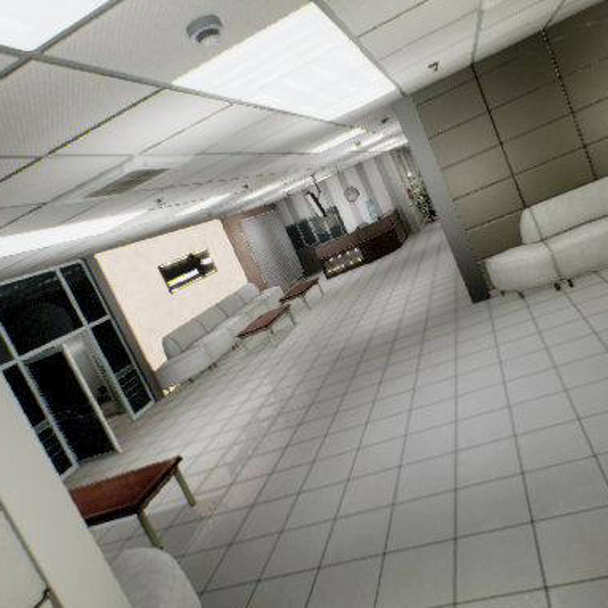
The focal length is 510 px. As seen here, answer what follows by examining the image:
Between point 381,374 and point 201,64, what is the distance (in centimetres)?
472

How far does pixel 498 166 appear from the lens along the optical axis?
279 inches

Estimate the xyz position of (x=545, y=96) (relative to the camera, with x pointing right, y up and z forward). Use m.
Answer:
(3.37, 2.90, 6.66)

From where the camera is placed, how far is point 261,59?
319 centimetres

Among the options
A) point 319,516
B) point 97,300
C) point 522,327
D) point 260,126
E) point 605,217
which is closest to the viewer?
point 319,516

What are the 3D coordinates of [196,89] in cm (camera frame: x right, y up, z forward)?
(-68, 139, 327)

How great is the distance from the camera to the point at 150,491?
5028 mm

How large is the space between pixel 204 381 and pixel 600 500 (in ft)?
28.9

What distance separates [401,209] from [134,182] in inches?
613

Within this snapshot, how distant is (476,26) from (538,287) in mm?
3499

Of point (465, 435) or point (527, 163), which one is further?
point (527, 163)

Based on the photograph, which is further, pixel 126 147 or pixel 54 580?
pixel 126 147

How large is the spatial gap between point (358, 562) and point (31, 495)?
2.10 metres

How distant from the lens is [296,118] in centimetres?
551

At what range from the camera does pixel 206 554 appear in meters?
4.55

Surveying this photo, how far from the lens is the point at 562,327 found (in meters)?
5.52

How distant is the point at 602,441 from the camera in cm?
349

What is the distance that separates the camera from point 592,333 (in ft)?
16.6

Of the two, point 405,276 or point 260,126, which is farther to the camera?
point 405,276

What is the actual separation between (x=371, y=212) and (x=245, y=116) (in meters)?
15.7

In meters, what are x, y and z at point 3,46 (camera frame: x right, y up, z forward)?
(-1.12, 0.98, 1.97)

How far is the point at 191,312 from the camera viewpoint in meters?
13.1

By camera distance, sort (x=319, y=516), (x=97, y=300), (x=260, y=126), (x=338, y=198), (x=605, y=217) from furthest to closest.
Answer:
1. (x=338, y=198)
2. (x=97, y=300)
3. (x=605, y=217)
4. (x=260, y=126)
5. (x=319, y=516)
